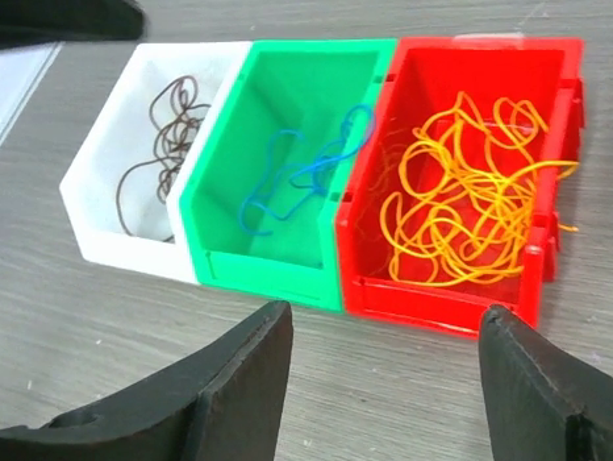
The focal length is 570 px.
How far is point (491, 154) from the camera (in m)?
0.40
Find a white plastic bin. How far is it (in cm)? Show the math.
Pixel: (119, 141)
Opposite edges: (120, 268), (171, 43)
Span in pixels = √((171 - 120)² + (268 - 43)²) = 231 px
True span ≈ 18.6 cm
Distance from the camera = focal length · true span / span in pixels = 570 · 18.6 / 231 = 45.9 cm
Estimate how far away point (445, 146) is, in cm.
39.7
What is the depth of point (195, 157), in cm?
39.6
